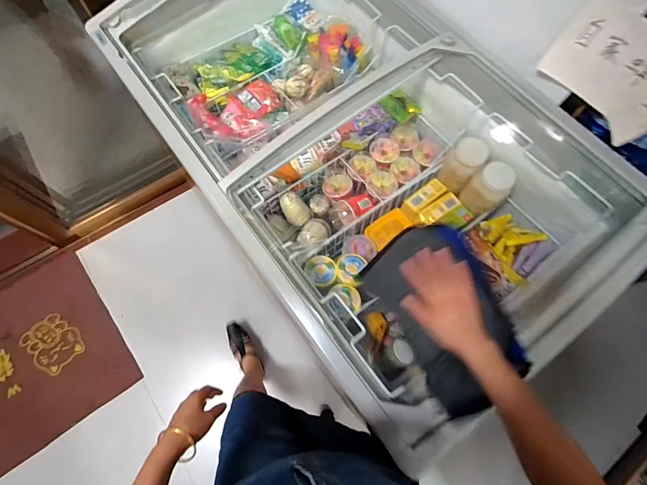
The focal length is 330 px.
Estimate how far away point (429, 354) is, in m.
0.51
